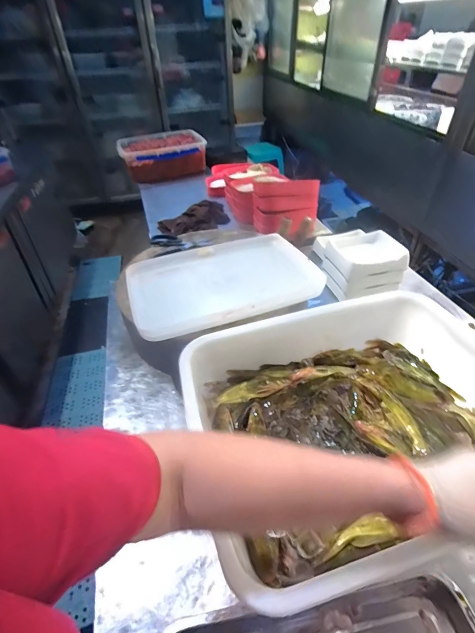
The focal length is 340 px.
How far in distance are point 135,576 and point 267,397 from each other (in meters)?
0.511

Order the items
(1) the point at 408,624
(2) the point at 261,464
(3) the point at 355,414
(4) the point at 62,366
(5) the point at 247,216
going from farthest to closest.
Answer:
(4) the point at 62,366
(5) the point at 247,216
(3) the point at 355,414
(1) the point at 408,624
(2) the point at 261,464

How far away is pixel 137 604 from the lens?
2.231ft

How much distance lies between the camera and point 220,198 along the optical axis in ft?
4.178

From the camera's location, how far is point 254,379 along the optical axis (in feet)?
1.885

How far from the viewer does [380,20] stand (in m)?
1.407

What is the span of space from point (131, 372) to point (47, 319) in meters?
1.257

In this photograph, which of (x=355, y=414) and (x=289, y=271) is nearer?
(x=355, y=414)

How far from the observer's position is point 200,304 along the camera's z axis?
645 mm

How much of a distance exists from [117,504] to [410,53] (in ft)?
7.703

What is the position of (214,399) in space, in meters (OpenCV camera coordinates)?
(-0.037, 0.134, 0.541)

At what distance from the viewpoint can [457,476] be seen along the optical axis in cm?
28.3

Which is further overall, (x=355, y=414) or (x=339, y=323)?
(x=339, y=323)

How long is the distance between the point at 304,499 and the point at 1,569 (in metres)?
0.206

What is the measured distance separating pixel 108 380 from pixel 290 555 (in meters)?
0.438

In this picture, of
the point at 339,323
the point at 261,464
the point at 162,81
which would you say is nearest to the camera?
the point at 261,464

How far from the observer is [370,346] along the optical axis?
0.634m

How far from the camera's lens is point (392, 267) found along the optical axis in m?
0.746

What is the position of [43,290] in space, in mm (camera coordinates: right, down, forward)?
(-922, -123, 1603)

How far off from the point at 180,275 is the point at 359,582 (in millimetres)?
567

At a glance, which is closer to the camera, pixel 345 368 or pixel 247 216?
pixel 345 368

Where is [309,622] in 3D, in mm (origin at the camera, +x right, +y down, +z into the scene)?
(81, 343, 378)

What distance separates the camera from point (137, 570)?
2.338 feet
